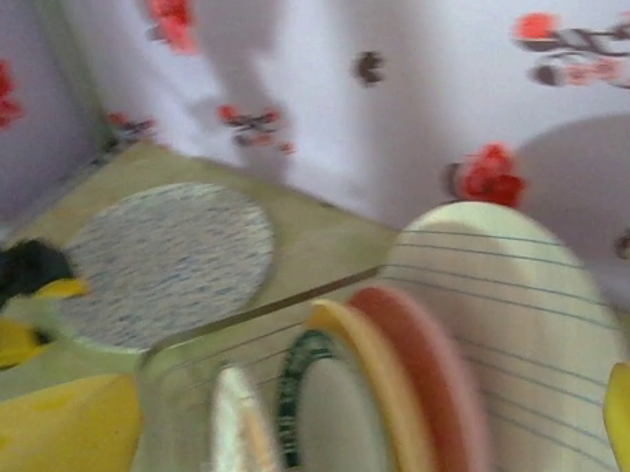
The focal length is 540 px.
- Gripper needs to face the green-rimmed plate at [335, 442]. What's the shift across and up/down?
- Left: 2.1 cm and down: 26.5 cm.
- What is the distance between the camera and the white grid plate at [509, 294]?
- 37.1 cm.
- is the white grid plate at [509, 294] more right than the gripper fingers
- Yep.
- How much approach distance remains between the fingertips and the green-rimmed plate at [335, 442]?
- 20.8 cm.
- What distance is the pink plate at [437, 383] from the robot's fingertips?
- 24.6 cm.
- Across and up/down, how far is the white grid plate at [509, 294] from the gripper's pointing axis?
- Right: 10.1 cm and down: 15.3 cm.
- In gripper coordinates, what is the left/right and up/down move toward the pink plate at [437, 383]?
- Right: 4.3 cm and down: 17.1 cm.
